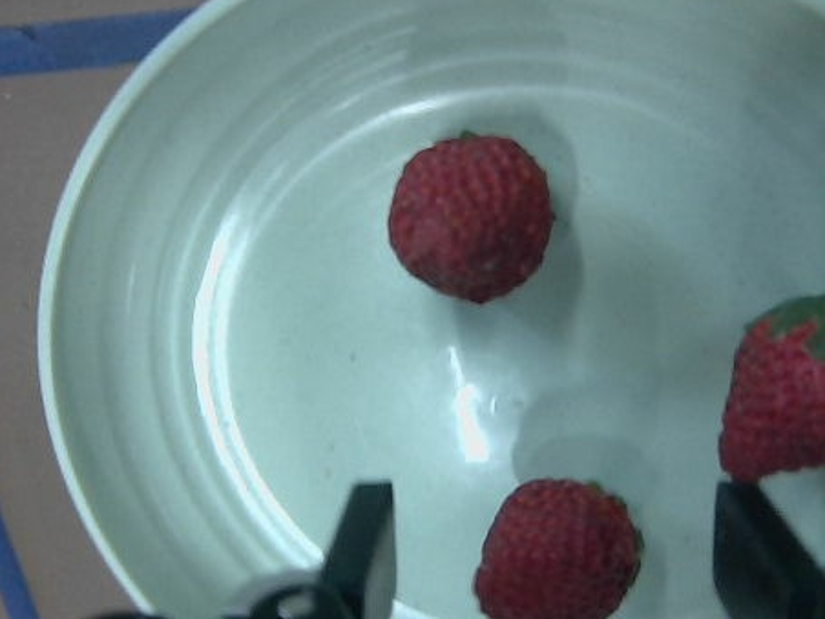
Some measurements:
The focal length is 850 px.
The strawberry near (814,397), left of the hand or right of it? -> right
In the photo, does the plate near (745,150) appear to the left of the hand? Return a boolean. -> false
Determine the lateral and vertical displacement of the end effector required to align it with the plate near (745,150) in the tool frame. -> right: 0.034 m and up: 0.070 m
